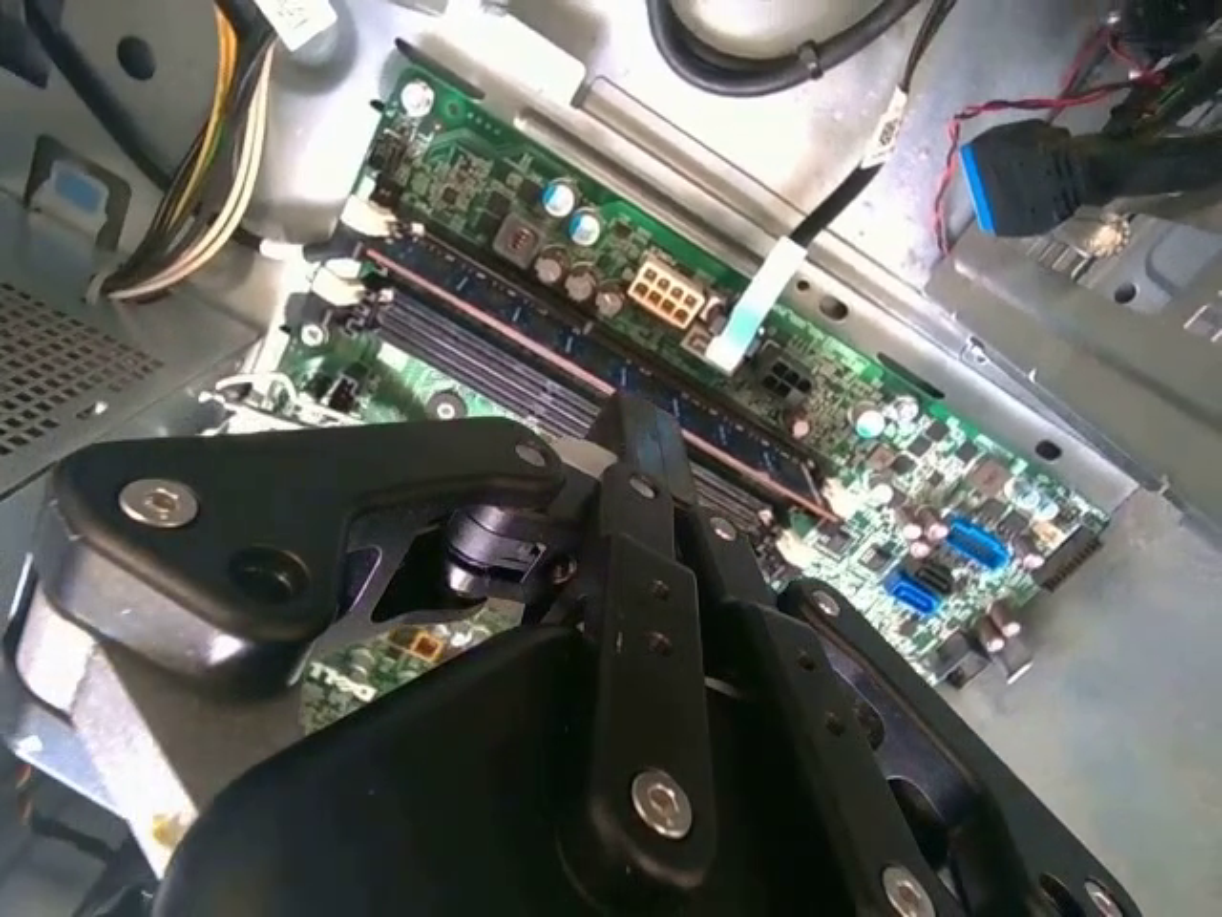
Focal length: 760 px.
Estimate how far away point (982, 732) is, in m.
0.243
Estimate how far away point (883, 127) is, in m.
0.170
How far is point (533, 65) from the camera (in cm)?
18.9
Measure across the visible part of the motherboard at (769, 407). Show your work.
Physical size: about 23.2 cm
Endpoints: (361, 240), (1098, 543)
Apparent size = sqrt((1098 - 361)^2 + (543 - 240)^2) = 797 px
